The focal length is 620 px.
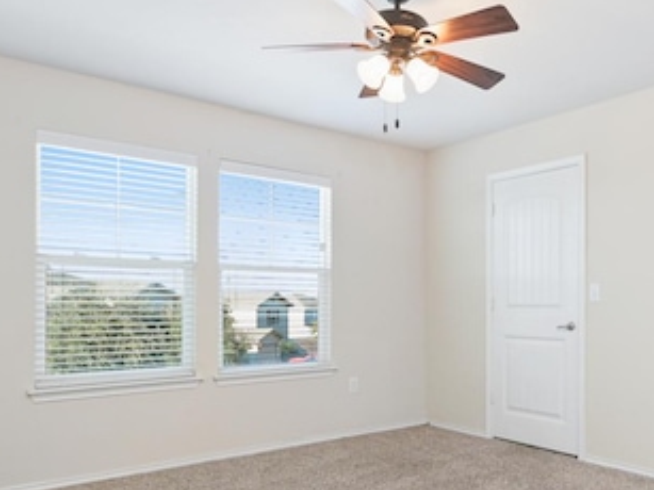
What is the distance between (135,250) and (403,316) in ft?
7.17

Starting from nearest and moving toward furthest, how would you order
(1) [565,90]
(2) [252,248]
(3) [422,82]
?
(3) [422,82], (1) [565,90], (2) [252,248]

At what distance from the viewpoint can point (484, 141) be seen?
16.1ft

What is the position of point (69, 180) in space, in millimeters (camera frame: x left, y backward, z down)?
(1483, -4144, -366)

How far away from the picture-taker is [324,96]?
167 inches

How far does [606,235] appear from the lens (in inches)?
152

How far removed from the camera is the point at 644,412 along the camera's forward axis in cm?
352

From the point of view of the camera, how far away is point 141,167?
435cm

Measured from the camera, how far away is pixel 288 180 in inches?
192

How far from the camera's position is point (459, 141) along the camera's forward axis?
5.13 m

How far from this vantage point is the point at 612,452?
12.1 feet

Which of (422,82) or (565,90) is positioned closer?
(422,82)

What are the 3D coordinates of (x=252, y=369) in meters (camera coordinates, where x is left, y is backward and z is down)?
(0.51, -4.63, 0.92)

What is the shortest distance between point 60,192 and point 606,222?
3.40 metres

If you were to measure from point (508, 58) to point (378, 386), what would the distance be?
2.86 metres

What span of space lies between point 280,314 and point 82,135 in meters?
1.74

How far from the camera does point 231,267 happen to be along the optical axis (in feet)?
15.2

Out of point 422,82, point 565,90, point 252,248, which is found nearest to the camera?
point 422,82

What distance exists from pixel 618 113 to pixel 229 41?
2416 millimetres

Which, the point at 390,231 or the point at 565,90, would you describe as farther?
the point at 390,231

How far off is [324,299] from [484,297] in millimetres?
1276

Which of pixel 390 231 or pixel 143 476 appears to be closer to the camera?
pixel 143 476

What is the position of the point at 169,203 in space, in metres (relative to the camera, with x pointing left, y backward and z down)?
(0.99, -4.42, -0.25)
